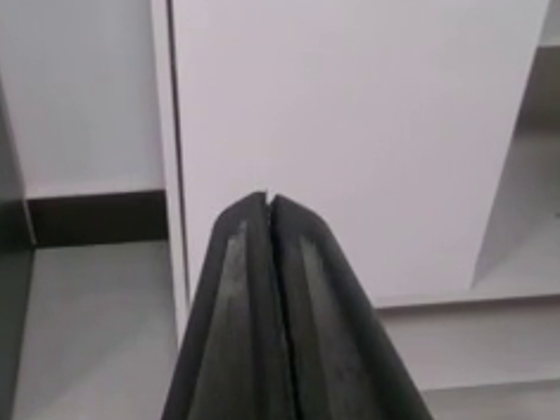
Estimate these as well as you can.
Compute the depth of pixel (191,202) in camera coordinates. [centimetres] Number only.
41.9

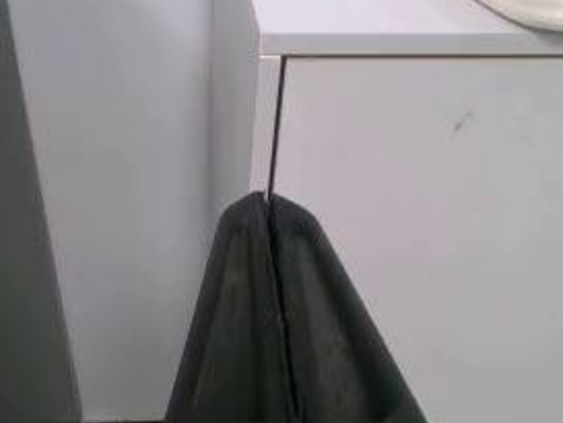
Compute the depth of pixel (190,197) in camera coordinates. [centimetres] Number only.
47.3

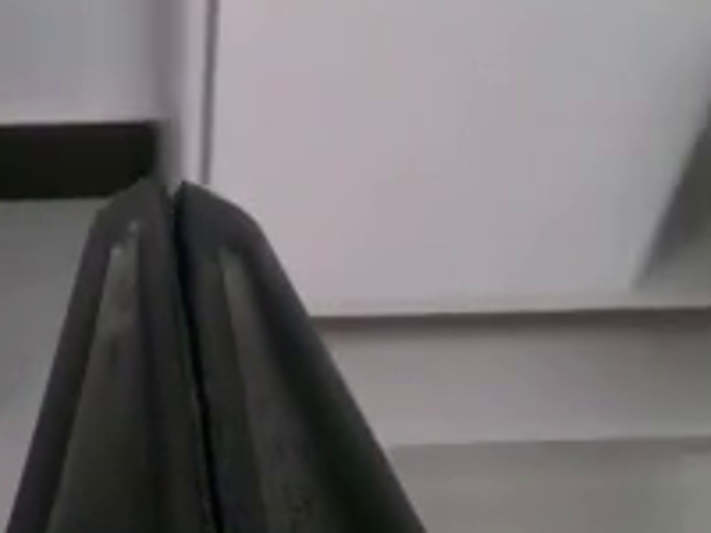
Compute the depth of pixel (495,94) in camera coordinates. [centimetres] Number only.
42.0

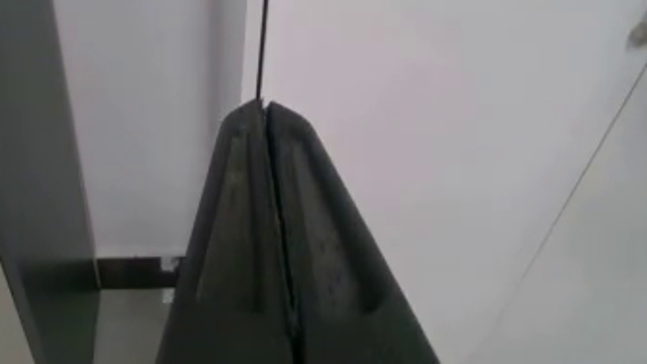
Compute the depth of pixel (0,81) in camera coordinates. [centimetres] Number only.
29.6

